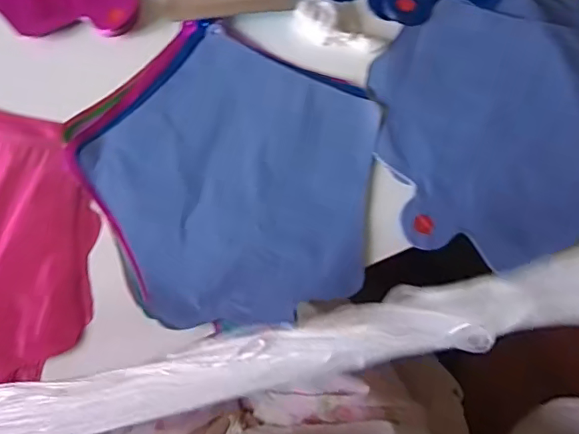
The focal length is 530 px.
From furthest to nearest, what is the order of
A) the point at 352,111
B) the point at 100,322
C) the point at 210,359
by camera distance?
the point at 352,111
the point at 100,322
the point at 210,359

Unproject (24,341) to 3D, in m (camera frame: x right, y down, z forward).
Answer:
(-0.199, 0.093, 0.388)

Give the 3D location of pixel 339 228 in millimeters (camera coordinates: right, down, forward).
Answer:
(39, 8, 430)

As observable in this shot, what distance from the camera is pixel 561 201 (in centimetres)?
44.7

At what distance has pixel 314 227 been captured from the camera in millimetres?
429

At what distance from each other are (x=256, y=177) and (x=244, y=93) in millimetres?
74

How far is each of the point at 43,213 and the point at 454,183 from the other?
33.6 centimetres

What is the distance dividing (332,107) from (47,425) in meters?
0.310

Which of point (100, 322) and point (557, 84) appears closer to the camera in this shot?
point (100, 322)

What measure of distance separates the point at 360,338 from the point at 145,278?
0.200 meters

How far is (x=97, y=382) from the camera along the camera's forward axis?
0.901 ft

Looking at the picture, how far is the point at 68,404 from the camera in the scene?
27.2 centimetres

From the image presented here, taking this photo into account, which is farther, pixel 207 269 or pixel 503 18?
pixel 503 18

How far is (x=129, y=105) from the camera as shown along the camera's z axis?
1.416 feet

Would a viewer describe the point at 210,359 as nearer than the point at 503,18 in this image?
Yes

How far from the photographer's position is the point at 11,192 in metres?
0.408

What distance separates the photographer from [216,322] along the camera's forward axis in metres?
0.402

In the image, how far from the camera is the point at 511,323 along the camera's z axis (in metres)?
0.278

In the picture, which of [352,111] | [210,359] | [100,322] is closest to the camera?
[210,359]

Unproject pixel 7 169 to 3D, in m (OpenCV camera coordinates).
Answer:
(-0.231, -0.039, 0.410)

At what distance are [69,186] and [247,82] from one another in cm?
17.2

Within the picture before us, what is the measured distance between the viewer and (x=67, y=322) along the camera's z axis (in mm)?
398

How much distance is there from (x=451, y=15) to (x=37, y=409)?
443mm
